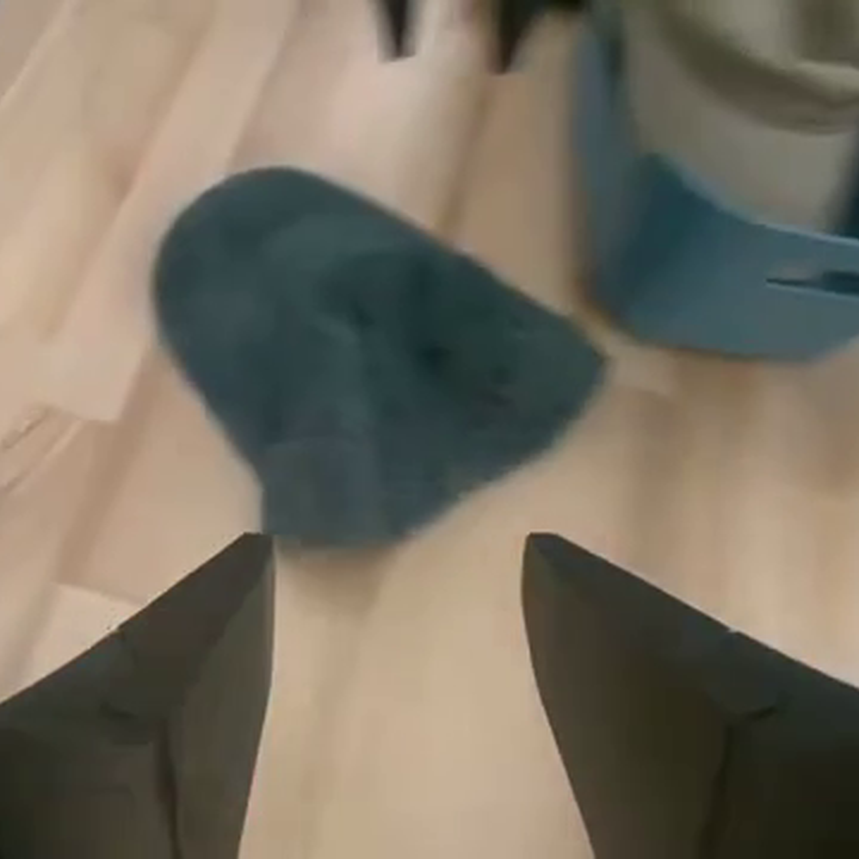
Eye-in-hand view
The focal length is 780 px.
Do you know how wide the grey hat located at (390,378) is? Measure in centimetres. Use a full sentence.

The grey hat located at (390,378) measures 14.4 cm across.

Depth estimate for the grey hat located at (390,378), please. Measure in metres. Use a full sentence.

The distance from the camera to the grey hat located at (390,378) is 0.346 m.

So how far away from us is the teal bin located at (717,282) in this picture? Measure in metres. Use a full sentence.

The camera is separated from the teal bin located at (717,282) by 0.366 m.

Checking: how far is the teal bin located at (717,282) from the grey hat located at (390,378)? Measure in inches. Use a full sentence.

The distance of the teal bin located at (717,282) from the grey hat located at (390,378) is about 6.5 in.

